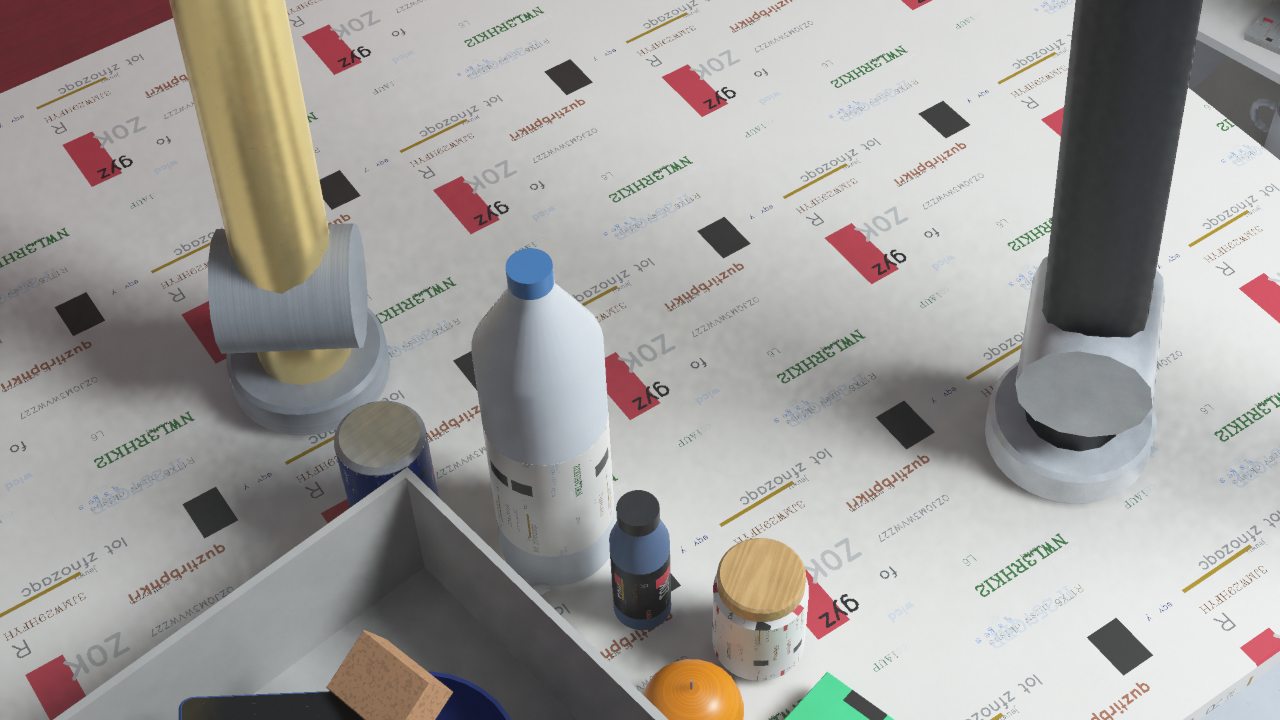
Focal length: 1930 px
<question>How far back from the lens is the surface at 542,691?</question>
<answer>1.38 m</answer>
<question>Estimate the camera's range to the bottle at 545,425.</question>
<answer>1.28 m</answer>
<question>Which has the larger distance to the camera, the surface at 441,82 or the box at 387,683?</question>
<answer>the surface at 441,82</answer>
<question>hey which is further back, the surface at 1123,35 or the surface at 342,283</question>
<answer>the surface at 342,283</answer>
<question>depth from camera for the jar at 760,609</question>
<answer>1.31 m</answer>
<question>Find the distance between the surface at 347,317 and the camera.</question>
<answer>1.44 m</answer>
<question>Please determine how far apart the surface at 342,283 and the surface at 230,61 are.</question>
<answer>0.21 m</answer>
